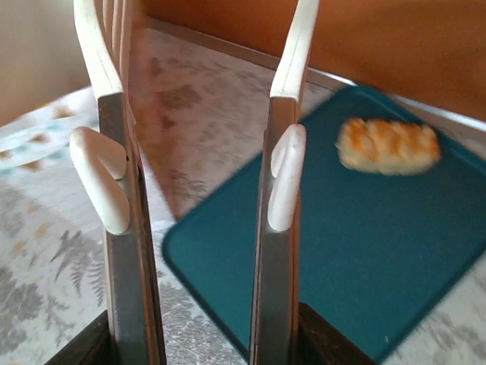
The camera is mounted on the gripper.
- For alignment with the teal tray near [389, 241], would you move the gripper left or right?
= right
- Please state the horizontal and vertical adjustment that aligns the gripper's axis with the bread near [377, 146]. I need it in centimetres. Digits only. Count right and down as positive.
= (+21.3, +6.5)
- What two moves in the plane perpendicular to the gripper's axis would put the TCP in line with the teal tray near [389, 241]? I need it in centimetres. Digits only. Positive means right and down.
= (+22.3, +16.3)
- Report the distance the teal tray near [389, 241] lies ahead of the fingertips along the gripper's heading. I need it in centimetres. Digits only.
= 28.7
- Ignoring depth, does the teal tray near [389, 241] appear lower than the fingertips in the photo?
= no
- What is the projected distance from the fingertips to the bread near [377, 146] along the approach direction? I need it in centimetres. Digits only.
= 34.7
